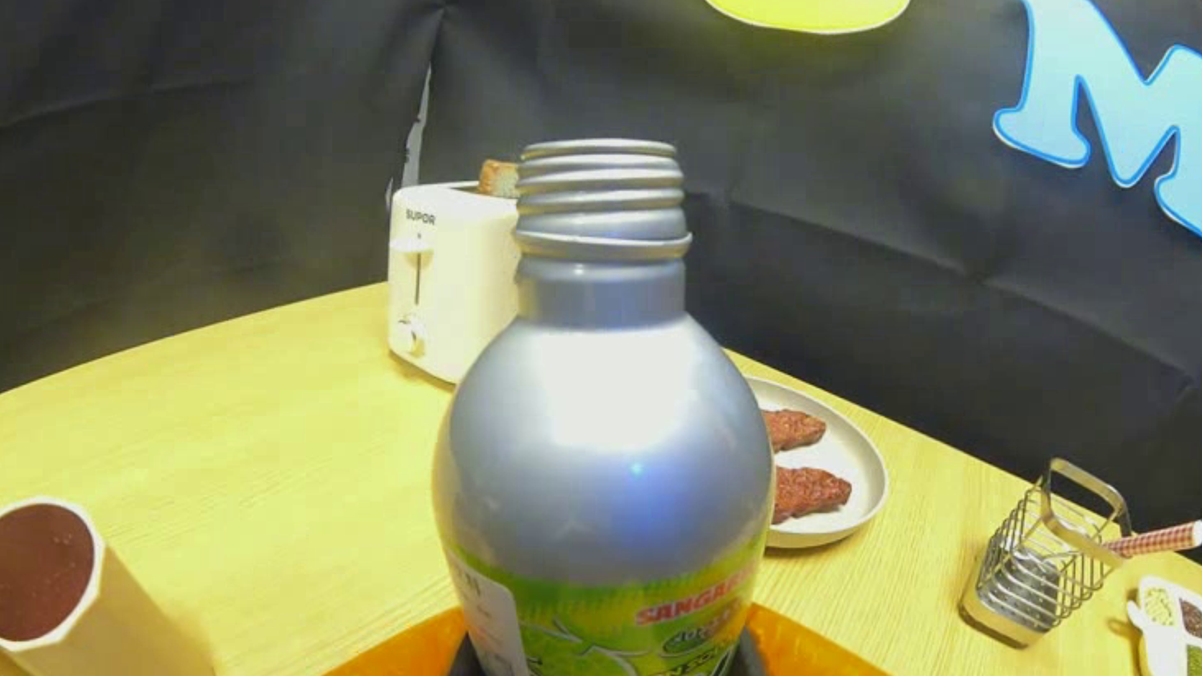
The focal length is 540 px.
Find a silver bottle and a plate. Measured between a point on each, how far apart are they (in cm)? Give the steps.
Silver bottle: pixel (605, 444), depth: about 7.6 cm
Plate: pixel (847, 456), depth: about 37.1 cm
Difference in the image plane: about 18.1 cm
Depth difference = 37.1 - 7.6 = 29.5 cm
Straight-line distance = sqrt(difference in the image plane^2 + depth difference^2) = sqrt(18.1^2 + 29.5^2) = 34.6 cm
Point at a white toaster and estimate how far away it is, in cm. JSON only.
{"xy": [453, 226], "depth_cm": 36.9}
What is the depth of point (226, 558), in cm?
23.8
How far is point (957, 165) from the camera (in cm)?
40.4
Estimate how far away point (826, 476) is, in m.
0.327
